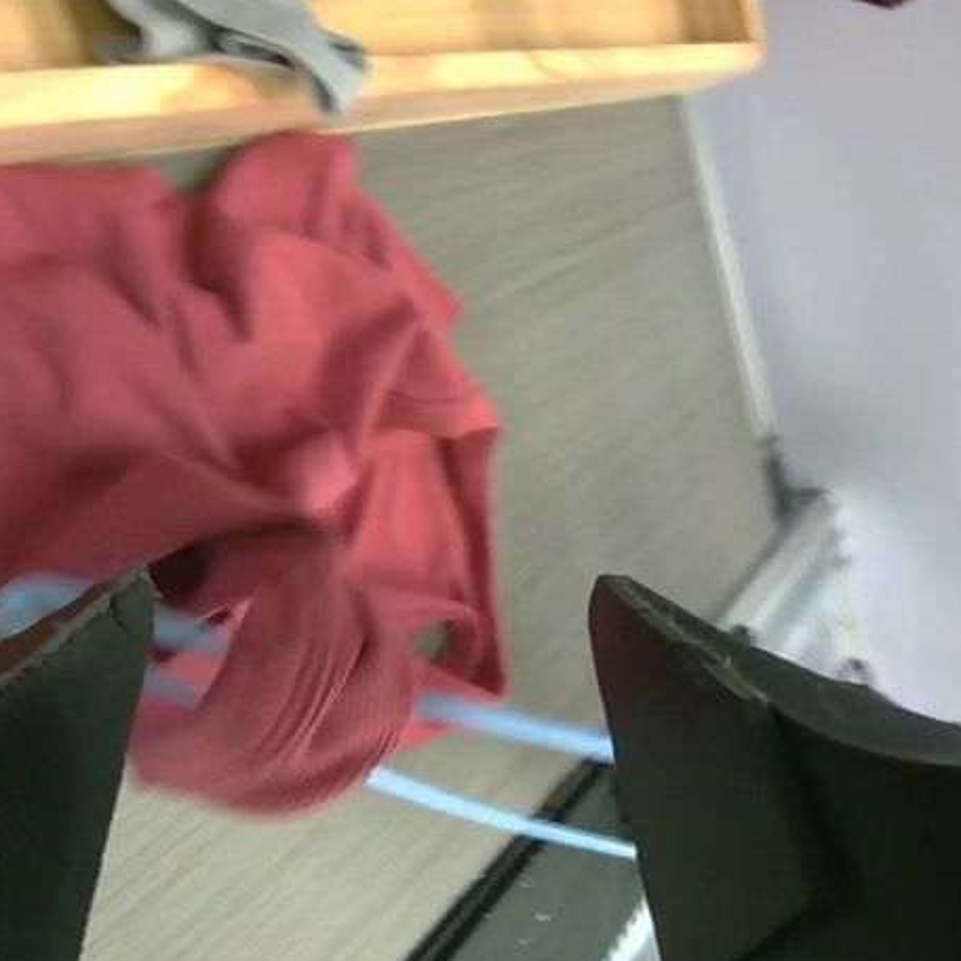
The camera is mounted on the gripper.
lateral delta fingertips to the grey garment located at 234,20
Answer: 51 millimeters to the left.
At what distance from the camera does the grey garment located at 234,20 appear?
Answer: 285 millimeters.
